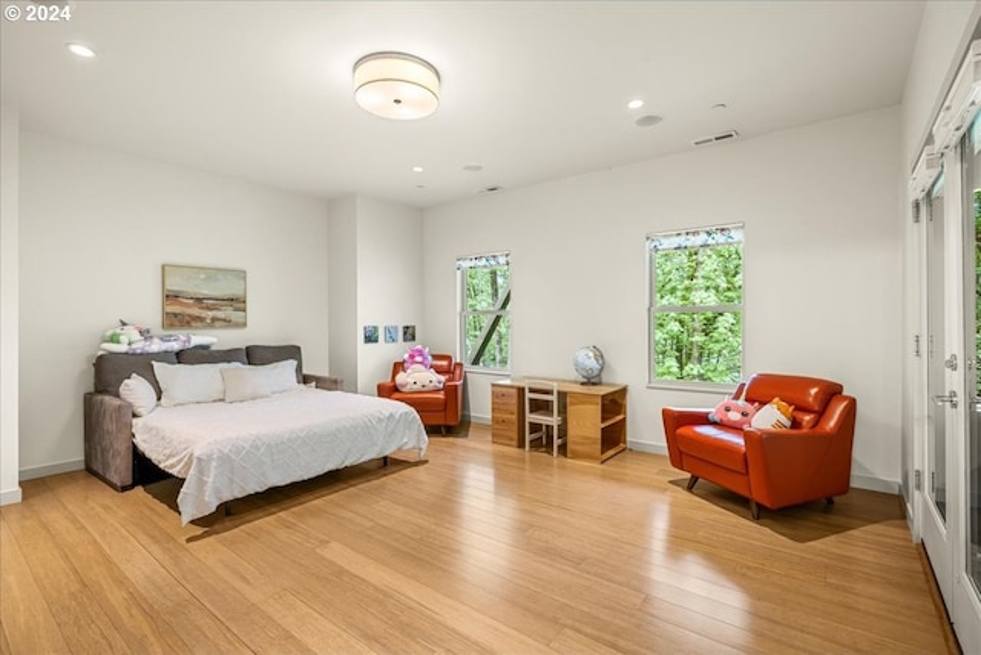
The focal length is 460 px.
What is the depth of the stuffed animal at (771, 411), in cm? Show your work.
Endpoints: (750, 421), (792, 421)
Real span ≈ 29.4 cm
Span in pixels = 792 − 750 = 42 px
Depth = focal length × real span ÷ span in pixels = 460 × 29.4 ÷ 42 = 322.0 cm
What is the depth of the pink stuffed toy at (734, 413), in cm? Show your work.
Endpoints: (709, 413), (750, 423)
Real span ≈ 33.0 cm
Span in pixels = √((750 − 709)² + (423 − 413)²) = 42 px
Depth = focal length × real span ÷ span in pixels = 460 × 33.0 ÷ 42 = 361.4 cm
